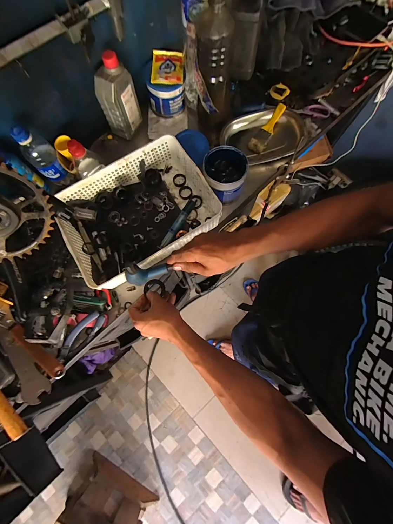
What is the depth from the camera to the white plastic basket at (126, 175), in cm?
54.9
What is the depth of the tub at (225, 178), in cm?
56.5
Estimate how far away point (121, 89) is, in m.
0.535
